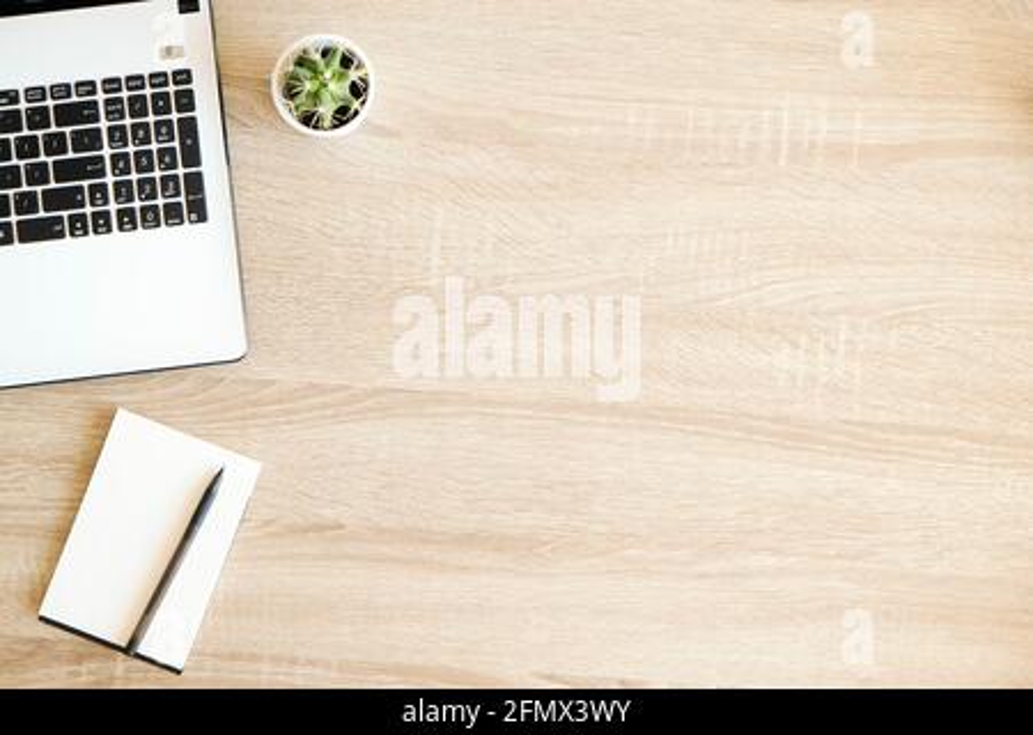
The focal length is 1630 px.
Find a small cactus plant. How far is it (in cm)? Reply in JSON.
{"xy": [327, 86], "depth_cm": 104.2}
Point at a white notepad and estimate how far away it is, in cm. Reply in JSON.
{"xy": [148, 538], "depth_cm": 106.9}
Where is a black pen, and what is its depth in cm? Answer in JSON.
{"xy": [175, 563], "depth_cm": 106.1}
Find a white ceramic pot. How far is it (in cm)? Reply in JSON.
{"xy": [288, 67], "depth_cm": 105.8}
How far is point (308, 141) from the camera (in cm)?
107.5
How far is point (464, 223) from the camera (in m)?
1.078
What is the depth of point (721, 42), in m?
1.082
